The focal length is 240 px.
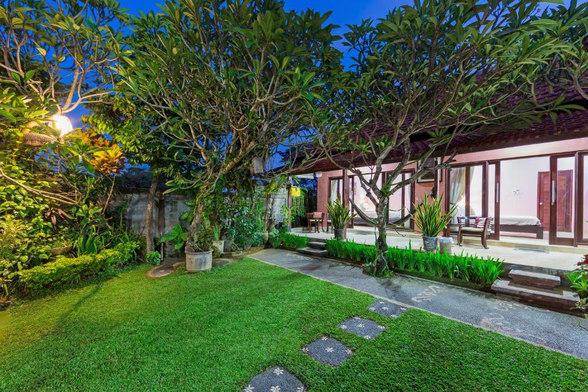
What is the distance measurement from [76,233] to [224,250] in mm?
2619

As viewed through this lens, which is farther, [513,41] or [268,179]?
[268,179]

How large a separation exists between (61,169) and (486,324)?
629cm

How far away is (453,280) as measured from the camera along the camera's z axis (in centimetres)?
347

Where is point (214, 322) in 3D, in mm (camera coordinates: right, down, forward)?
(-820, 1301, 2421)

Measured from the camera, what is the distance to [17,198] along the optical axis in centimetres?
318

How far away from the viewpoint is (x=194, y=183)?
451cm

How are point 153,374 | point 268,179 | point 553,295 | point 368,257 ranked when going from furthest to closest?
point 268,179 > point 368,257 > point 553,295 > point 153,374

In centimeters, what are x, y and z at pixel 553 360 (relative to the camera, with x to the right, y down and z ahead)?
(196, 125, 182)

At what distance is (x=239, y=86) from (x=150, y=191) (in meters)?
3.33

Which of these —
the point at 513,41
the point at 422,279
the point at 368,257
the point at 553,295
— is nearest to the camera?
the point at 513,41

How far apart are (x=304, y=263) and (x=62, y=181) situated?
4.61m

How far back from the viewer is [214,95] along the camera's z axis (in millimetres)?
2781

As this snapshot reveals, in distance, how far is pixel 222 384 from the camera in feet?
5.27

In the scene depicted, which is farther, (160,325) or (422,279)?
(422,279)

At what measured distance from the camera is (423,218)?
14.5ft

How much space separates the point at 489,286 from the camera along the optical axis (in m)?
3.18

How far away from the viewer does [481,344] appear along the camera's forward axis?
2023mm

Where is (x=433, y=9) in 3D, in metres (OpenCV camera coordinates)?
(1.22, -1.65, 2.07)

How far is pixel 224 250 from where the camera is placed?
5.45m

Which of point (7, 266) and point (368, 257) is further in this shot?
point (368, 257)

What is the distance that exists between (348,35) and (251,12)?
59.2 inches

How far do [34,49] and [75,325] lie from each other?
4.26m
